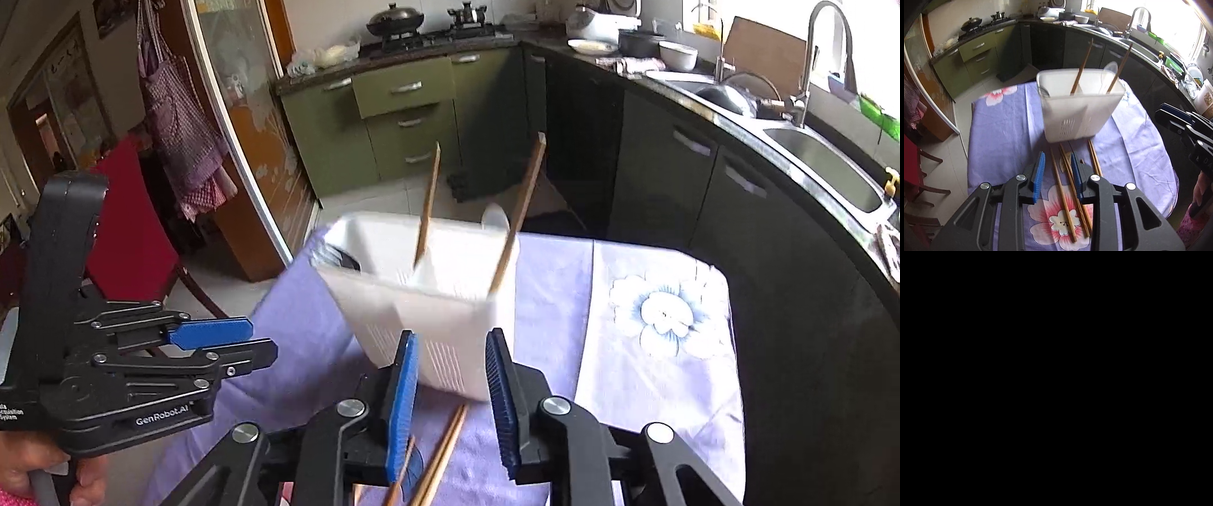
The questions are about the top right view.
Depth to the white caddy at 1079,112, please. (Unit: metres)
0.190 metres.
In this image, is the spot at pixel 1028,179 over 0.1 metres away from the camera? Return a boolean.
False
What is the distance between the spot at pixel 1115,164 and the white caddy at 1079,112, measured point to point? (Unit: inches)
7.0 inches.
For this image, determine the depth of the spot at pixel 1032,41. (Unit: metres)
1.192 metres.
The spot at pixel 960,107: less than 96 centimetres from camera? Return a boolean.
False
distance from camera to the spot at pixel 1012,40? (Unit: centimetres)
124.0 centimetres.
